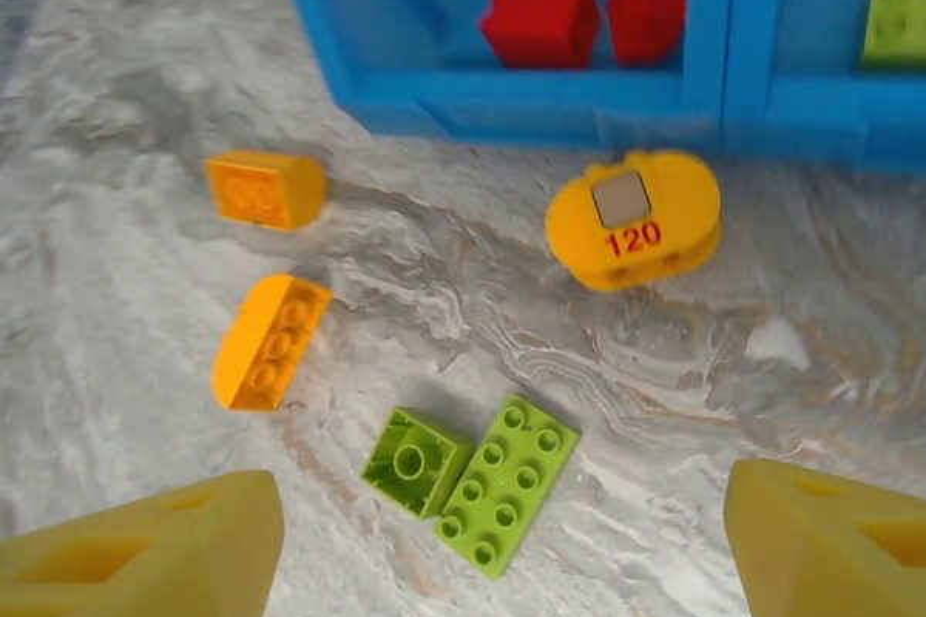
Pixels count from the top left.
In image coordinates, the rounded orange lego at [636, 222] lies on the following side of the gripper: right.
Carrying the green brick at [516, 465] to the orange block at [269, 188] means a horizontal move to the left in the frame.
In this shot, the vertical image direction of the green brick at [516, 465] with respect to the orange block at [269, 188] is down.
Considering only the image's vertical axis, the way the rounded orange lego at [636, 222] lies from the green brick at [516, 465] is up.
